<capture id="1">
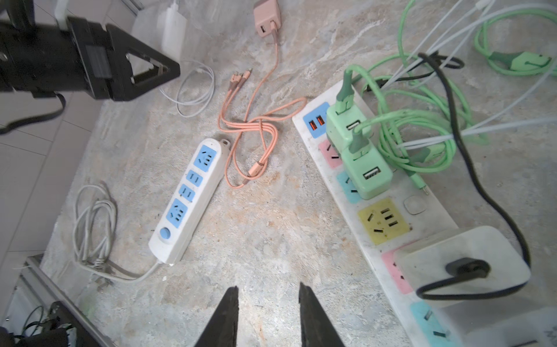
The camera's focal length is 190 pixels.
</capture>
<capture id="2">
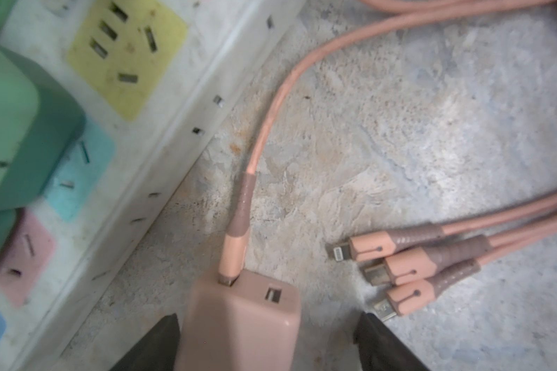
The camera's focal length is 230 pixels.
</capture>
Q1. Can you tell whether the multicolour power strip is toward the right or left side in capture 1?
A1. right

